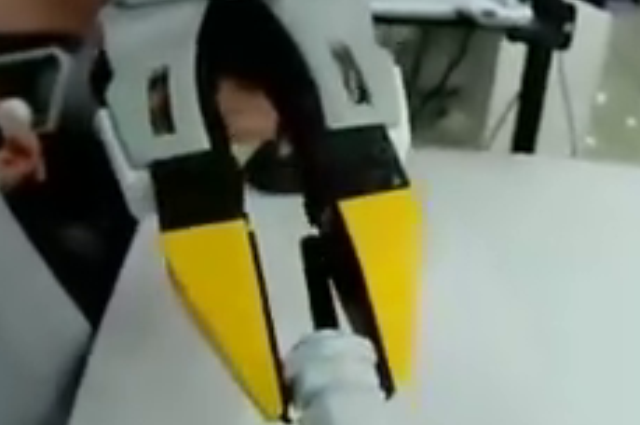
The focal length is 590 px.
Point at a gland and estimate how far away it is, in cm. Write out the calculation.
Pixel: (328, 381)
Opposite edges: (289, 415), (381, 390)
Span in the image = √((381 - 289)² + (415 - 390)²) = 95 px
Actual span ≈ 2.2 cm
Depth = focal length × actual span / span in the image = 590 × 2.2 / 95 = 13.7 cm
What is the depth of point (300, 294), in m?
0.377
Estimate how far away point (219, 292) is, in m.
0.134
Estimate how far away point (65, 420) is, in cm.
29.4
